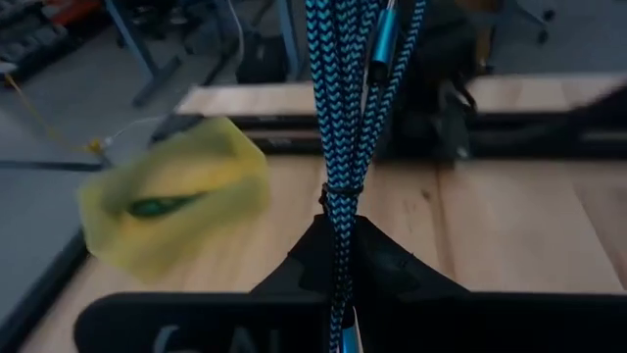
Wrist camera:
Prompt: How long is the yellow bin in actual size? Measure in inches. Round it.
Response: It's about 8 in long.

